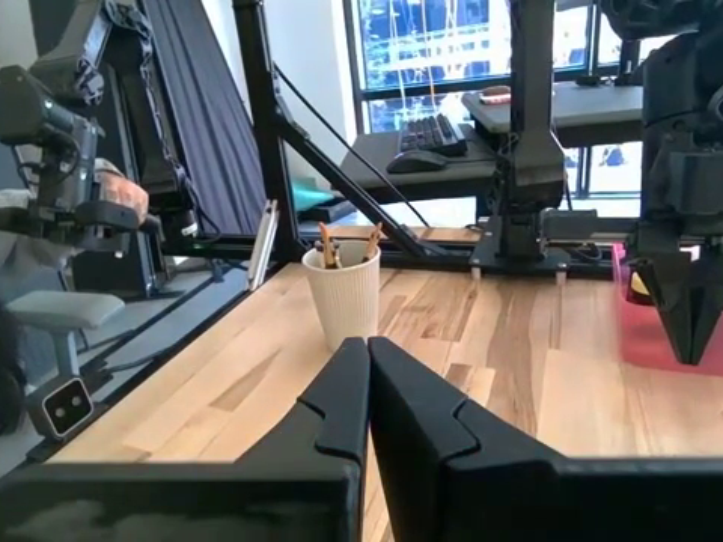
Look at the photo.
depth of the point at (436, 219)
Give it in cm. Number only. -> 101.3
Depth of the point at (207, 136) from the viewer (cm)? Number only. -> 291.1
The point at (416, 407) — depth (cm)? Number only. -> 7.2
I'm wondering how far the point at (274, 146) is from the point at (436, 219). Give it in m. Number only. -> 0.409
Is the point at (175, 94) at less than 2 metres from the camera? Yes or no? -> no
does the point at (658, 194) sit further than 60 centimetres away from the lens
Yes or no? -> no
